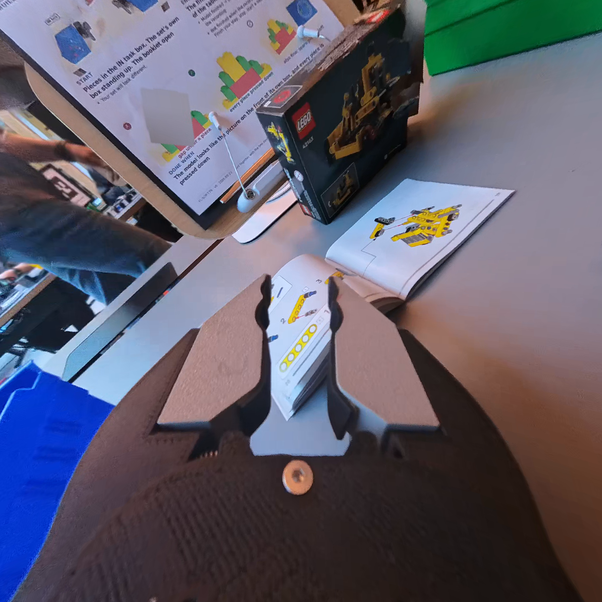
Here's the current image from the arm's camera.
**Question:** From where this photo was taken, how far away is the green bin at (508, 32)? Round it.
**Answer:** About 11 inches

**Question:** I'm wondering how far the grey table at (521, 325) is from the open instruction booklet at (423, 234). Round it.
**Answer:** About 4 inches

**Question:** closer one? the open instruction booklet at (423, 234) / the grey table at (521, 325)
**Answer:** The grey table

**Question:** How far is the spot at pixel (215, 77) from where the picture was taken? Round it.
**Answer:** About 11 inches

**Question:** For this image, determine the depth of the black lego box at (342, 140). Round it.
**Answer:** About 10 inches

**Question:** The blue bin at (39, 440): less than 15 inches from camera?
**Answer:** Yep

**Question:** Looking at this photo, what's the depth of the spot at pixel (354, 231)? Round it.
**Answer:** About 10 inches

